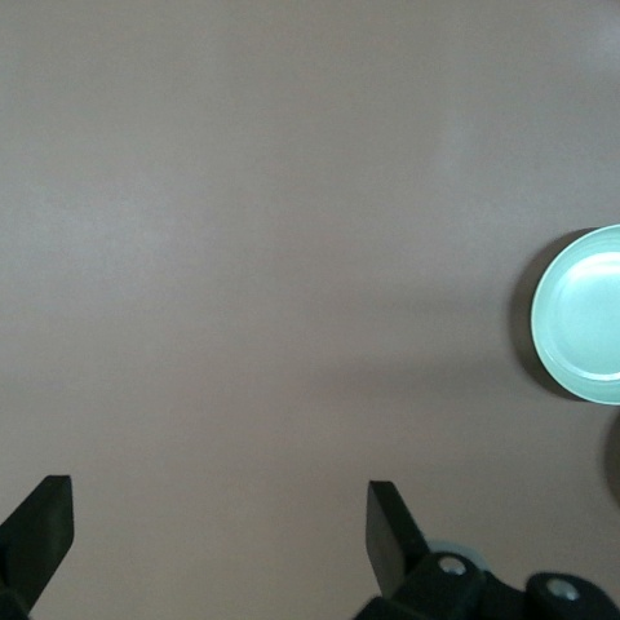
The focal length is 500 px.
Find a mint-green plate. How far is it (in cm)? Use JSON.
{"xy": [597, 304], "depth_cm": 55.6}
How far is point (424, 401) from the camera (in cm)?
58.0
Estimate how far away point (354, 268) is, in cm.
56.6
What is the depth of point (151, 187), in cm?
56.2
